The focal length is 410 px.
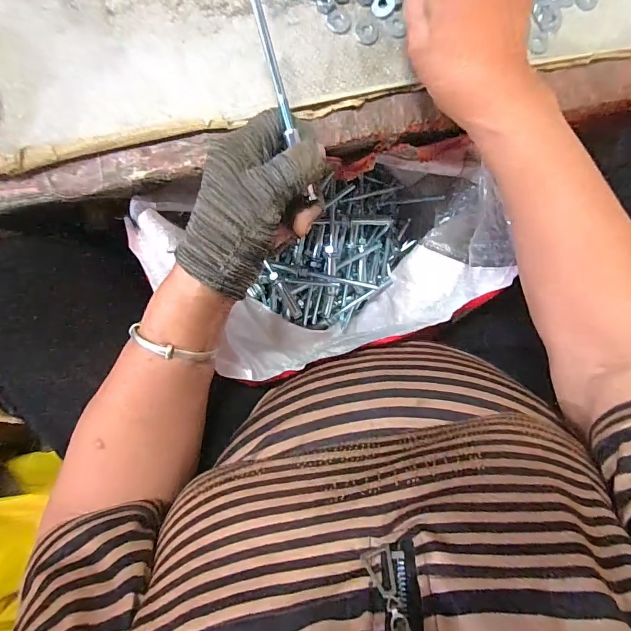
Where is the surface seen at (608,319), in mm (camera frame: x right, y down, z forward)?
(197, 2, 275)

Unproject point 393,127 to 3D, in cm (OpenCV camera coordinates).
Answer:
(6.4, -15.4, 33.4)

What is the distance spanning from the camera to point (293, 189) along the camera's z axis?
10.20 inches

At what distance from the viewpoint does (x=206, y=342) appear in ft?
0.958

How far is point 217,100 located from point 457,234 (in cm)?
28.3

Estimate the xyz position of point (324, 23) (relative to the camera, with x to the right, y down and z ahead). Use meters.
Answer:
(0.007, -0.226, 0.317)

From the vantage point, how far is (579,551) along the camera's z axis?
0.184 m

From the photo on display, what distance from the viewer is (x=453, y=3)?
0.249 metres

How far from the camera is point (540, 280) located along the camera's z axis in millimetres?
308

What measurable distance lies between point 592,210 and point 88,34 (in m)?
0.376

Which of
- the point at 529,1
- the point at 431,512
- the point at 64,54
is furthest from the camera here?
the point at 64,54

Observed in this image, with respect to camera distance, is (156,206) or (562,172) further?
(156,206)

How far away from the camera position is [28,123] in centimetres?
29.5

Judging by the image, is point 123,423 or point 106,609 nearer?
point 106,609

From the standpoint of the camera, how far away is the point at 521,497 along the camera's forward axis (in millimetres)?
206

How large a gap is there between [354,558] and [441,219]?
0.382 metres

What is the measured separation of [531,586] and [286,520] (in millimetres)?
121

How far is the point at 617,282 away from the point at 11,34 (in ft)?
1.494

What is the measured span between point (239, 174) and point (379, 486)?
0.657ft

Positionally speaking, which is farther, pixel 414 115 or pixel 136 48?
pixel 414 115

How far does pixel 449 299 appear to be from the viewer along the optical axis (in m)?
0.461

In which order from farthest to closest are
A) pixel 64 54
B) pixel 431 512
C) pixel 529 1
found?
pixel 64 54
pixel 529 1
pixel 431 512

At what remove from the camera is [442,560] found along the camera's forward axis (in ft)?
0.625
